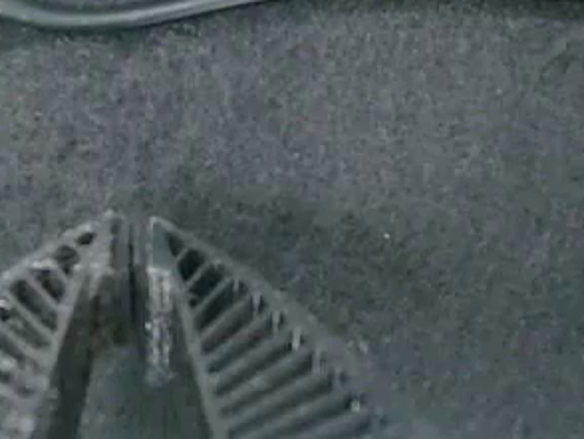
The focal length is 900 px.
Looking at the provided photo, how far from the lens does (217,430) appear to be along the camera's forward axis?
91mm

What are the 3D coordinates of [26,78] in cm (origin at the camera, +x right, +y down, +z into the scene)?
(-4.0, -2.1, 13.1)

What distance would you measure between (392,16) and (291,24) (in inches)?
0.63

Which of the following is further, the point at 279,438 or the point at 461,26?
the point at 461,26

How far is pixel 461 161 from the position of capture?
0.471 feet

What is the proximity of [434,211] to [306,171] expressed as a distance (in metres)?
0.021

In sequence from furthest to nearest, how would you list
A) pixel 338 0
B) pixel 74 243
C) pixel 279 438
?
pixel 338 0
pixel 74 243
pixel 279 438

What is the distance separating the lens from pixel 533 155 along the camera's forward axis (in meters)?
0.145

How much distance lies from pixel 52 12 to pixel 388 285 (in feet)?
0.214

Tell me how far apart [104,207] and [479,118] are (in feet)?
0.195

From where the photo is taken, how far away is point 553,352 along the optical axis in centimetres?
14.8

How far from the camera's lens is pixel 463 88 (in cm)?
14.3

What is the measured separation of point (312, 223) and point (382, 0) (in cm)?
3.6

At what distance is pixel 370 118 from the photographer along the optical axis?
0.141m

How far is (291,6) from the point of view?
137 mm

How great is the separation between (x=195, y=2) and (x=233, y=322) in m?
0.051

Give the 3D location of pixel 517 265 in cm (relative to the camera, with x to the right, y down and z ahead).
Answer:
(3.4, 0.7, 14.6)

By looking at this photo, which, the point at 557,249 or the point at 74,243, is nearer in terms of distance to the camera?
the point at 74,243

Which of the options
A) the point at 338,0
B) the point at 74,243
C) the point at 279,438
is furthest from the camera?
the point at 338,0

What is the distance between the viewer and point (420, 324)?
0.142 meters

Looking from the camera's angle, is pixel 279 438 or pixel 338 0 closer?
pixel 279 438

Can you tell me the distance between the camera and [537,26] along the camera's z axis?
0.472 ft

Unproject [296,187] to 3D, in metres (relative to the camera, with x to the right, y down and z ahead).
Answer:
(0.001, -0.005, 0.139)
